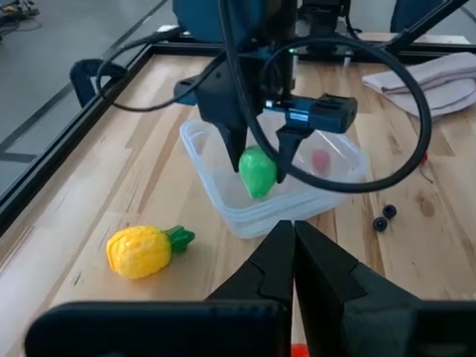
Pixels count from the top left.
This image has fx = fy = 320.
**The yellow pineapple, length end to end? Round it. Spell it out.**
Seven centimetres.

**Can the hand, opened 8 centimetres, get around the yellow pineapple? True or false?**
True.

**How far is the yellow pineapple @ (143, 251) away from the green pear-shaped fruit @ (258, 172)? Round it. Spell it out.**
Thirteen centimetres.

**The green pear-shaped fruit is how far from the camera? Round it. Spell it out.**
Thirty-two centimetres.

